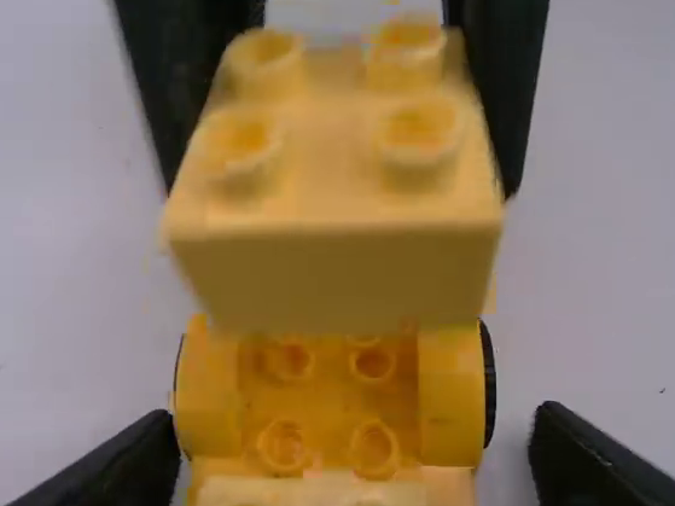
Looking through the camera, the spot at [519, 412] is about 4 inches away.
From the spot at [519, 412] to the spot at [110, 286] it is 5 inches.
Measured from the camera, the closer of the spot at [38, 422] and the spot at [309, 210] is the spot at [309, 210].
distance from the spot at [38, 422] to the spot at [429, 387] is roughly 4 inches
